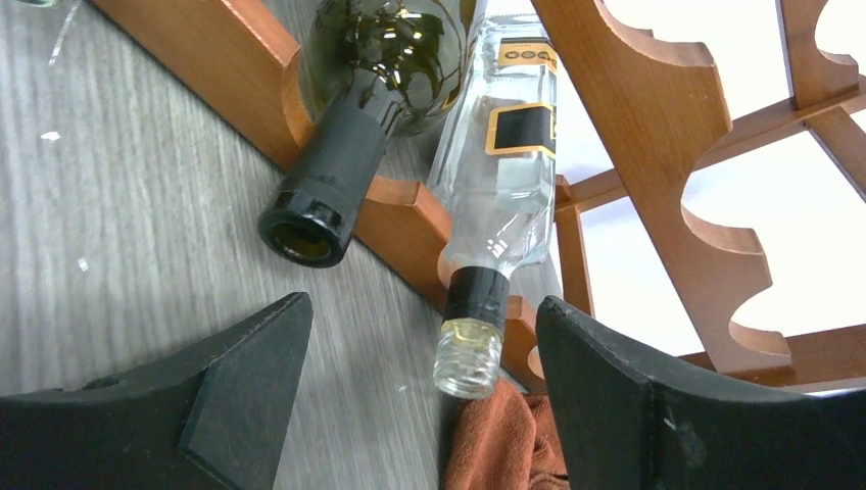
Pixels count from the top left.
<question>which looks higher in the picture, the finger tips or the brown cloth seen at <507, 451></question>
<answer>the finger tips</answer>
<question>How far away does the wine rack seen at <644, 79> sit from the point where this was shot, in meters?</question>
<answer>0.129</answer>
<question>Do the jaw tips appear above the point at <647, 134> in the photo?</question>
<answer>no</answer>
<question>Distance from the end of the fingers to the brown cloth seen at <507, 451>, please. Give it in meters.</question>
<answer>0.108</answer>
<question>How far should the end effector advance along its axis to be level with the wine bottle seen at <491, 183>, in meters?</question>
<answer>0.086</answer>
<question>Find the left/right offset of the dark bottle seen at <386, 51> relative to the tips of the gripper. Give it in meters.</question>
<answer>left: 0.013</answer>
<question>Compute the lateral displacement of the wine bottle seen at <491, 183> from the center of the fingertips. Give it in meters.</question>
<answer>right: 0.036</answer>
